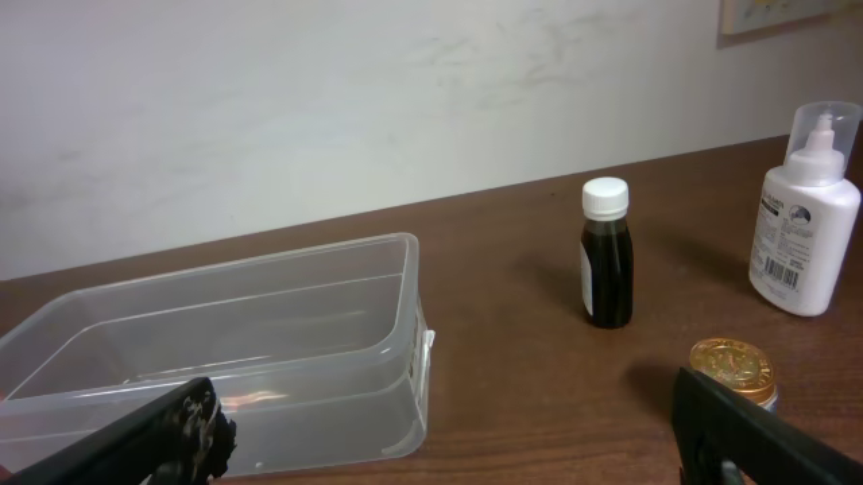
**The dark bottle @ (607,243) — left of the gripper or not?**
no

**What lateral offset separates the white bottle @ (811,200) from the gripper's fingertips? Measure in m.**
right 0.238 meters

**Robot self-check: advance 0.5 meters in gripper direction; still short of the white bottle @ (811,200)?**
no

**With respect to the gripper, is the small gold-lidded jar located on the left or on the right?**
right

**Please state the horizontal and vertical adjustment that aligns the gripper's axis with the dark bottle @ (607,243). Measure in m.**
right 0.125 meters and down 0.057 meters

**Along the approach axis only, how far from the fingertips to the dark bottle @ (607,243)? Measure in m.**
0.207 meters

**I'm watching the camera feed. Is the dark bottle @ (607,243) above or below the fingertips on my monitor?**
above

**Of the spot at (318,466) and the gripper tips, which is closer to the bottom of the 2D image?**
the spot at (318,466)

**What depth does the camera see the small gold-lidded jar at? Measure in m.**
0.229 meters

